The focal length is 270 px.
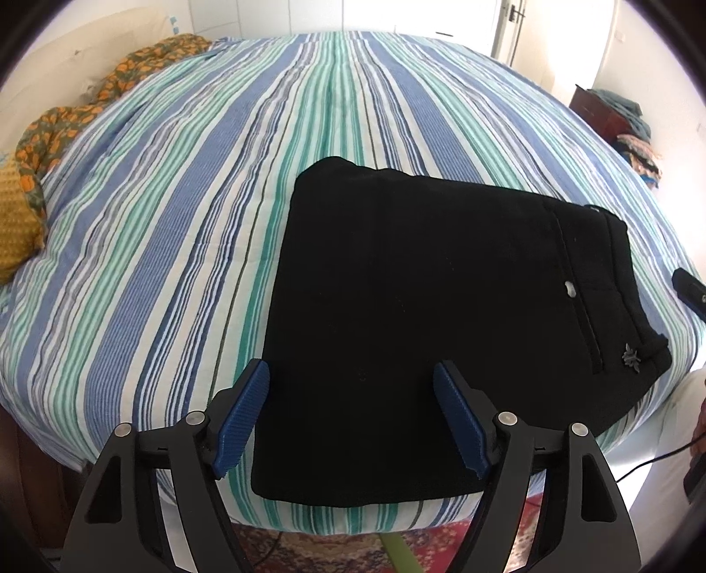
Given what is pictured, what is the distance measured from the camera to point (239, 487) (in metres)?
0.118

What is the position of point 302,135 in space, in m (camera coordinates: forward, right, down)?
(0.326, -0.068, -0.216)

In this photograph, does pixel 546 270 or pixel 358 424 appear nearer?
pixel 358 424

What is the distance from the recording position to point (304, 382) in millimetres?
137

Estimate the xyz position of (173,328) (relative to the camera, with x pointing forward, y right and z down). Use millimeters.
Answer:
(182, -142, 29)

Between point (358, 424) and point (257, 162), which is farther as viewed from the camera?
point (257, 162)

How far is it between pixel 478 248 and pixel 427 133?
0.808 feet

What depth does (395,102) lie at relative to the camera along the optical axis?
1.252 feet

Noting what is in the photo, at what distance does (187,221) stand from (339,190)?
0.168 meters

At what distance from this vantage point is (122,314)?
0.609 feet

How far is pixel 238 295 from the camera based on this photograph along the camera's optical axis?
0.656 ft

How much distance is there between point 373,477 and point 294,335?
88mm

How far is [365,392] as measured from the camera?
0.442 feet

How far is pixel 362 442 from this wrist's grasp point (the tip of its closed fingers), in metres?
0.042

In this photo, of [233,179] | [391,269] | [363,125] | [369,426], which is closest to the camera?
[369,426]

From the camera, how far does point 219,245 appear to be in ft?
0.742

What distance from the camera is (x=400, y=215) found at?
0.194 meters

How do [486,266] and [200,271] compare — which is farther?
[200,271]

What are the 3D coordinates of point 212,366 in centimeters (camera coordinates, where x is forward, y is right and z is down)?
(16.9, -9.7, 5.3)

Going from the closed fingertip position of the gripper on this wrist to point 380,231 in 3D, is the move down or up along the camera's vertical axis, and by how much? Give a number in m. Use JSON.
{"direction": "up", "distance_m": 0.077}

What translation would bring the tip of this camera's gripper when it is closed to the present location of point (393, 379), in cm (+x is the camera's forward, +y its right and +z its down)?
(0.8, 2.3, 1.2)

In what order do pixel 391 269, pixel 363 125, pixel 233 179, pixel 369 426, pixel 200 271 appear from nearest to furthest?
pixel 369 426 → pixel 391 269 → pixel 200 271 → pixel 233 179 → pixel 363 125

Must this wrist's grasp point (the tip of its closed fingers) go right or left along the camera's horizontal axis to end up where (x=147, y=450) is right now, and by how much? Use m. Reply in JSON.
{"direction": "left", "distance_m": 0.062}

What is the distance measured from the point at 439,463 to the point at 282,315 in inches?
4.77

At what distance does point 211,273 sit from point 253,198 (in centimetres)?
9.6

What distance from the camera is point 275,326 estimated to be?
0.502 feet

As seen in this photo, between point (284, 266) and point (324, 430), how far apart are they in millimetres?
104
